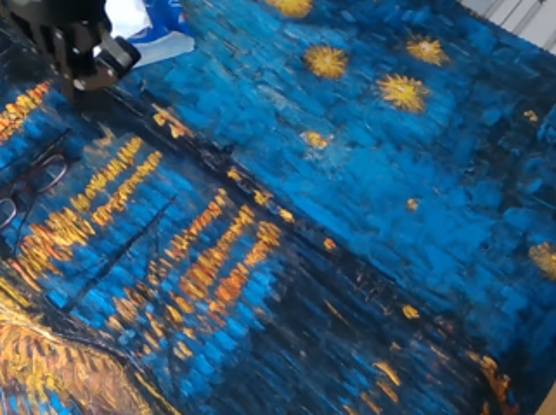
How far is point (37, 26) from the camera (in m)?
0.566
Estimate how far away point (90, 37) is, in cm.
54.6
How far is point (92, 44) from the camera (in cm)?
55.4
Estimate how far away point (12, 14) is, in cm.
59.5
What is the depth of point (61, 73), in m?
0.618
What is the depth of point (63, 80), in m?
0.625
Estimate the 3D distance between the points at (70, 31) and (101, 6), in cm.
3.5
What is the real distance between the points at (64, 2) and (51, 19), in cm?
1.8
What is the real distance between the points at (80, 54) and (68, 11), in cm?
7.4
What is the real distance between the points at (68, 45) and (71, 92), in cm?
7.3
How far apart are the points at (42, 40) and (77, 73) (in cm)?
3.7
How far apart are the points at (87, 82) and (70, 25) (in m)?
0.056
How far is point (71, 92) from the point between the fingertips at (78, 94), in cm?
2.1
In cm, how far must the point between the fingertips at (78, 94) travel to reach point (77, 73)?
5.1
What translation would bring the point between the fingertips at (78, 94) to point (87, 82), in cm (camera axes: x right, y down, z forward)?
1.8, -0.5, -5.8
